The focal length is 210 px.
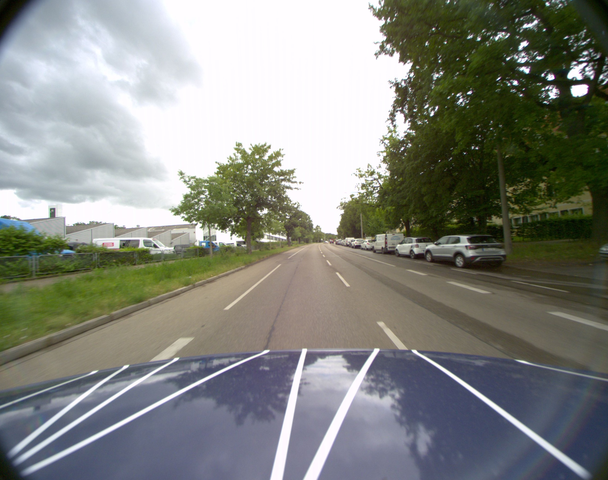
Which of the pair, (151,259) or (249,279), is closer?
(249,279)

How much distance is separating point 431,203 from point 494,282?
9.08 metres

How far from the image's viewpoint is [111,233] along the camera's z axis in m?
48.0

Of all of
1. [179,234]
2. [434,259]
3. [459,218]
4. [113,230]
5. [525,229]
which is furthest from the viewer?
[179,234]

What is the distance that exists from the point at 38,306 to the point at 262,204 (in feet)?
52.5

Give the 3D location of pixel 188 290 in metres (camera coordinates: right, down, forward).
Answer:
(-3.95, 1.63, 7.21)

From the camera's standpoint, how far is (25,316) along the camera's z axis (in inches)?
173

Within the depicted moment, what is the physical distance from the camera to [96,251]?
37.4ft

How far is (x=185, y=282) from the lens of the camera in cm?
772

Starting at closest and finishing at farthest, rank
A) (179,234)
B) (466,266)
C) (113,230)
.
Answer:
(466,266), (113,230), (179,234)

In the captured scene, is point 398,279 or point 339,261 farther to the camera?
point 339,261

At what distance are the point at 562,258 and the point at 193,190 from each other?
744 inches

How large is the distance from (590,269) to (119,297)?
16.5 meters

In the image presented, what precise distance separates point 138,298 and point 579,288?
12496 mm

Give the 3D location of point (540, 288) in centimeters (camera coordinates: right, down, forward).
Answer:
(727, 142, 661)

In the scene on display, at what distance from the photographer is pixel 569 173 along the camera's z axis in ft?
30.8

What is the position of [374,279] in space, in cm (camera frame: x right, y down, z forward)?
(296, 157, 910)

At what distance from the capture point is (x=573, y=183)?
915cm

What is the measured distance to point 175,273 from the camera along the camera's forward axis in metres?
9.41

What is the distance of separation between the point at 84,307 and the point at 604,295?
13307mm

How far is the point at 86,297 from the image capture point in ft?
18.2

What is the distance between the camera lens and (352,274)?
10448 mm

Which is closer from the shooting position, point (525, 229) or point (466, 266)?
point (466, 266)
